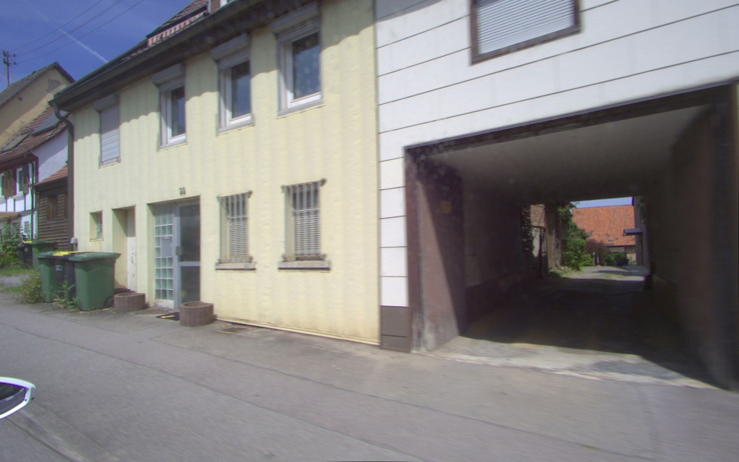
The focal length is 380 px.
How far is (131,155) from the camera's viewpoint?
785 centimetres

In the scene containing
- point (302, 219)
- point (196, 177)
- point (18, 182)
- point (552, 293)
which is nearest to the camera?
point (302, 219)

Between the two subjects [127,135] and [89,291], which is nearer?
[89,291]

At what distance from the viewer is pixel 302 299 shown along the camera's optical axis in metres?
5.40

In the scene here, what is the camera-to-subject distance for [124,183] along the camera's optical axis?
7.96 meters

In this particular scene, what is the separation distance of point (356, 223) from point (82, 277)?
5906mm

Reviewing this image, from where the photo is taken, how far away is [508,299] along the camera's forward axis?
8.40m

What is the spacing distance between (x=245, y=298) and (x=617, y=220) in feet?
168

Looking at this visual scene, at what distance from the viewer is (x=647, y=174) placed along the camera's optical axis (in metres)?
6.58

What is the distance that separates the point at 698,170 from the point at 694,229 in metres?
0.61

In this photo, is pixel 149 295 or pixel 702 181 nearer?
pixel 702 181

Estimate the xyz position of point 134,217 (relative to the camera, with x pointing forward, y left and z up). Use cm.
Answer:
(832, 518, 44)

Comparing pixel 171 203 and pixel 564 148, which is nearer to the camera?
pixel 564 148

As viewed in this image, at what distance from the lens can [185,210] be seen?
710 cm

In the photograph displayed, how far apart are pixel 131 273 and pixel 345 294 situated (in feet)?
19.4

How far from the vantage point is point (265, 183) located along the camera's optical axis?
19.2 ft

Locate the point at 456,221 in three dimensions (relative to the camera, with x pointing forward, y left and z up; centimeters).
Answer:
(540, -124, 23)

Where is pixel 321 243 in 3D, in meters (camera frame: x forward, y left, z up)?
(5.25, 0.67, -0.07)

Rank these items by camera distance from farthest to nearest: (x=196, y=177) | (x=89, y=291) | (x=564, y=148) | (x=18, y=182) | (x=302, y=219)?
(x=18, y=182) > (x=89, y=291) > (x=196, y=177) > (x=302, y=219) > (x=564, y=148)

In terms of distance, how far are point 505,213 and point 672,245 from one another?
3.39 metres

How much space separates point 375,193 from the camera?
4.83m

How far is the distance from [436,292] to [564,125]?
2.27 metres

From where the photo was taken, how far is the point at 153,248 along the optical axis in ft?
24.6
